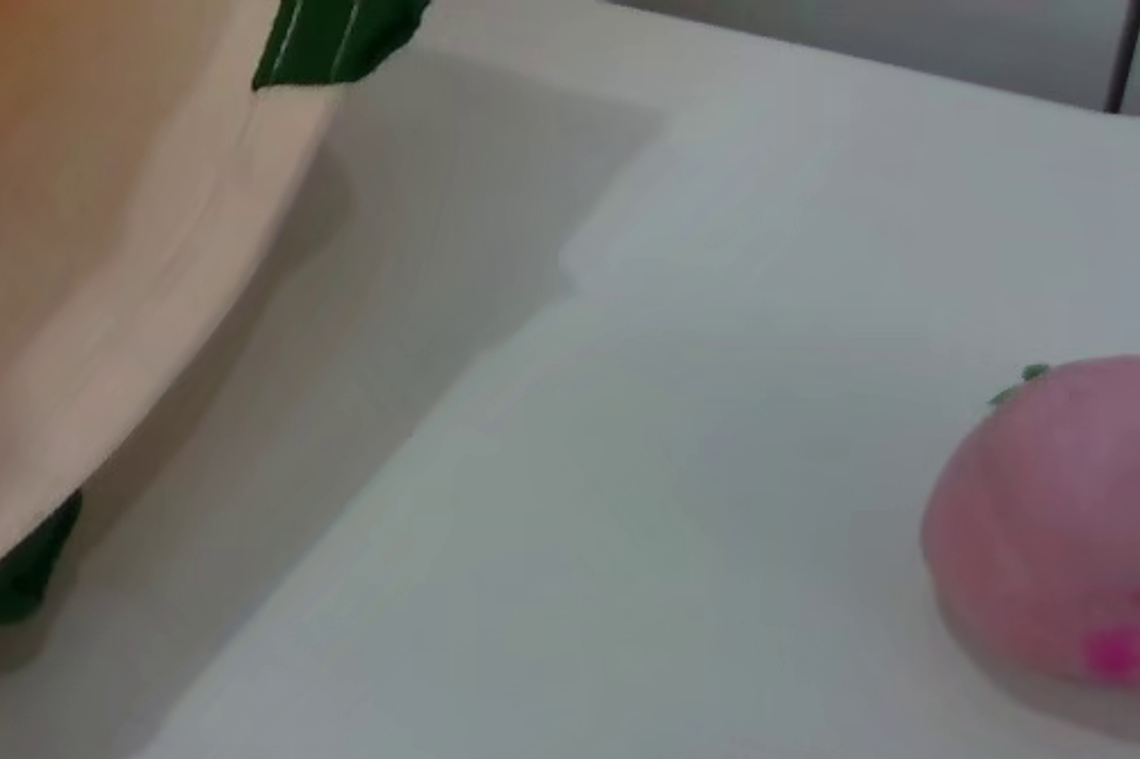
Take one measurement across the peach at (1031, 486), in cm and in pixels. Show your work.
Physical size ≈ 5.7 cm
Opposite edges: (1031, 379), (1031, 668)
Size in the image = 668 − 379 = 289 px
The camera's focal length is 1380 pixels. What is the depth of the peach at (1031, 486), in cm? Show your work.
Distance = focal length × physical size ÷ size in the image = 1380 × 5.7 ÷ 289 = 27.2 cm
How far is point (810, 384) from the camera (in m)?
0.34
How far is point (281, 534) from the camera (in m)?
0.34
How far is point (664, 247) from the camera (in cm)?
37.6
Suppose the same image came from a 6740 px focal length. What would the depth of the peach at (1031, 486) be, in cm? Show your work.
Distance = focal length × physical size ÷ size in the image = 6740 × 5.7 ÷ 289 = 132.9 cm
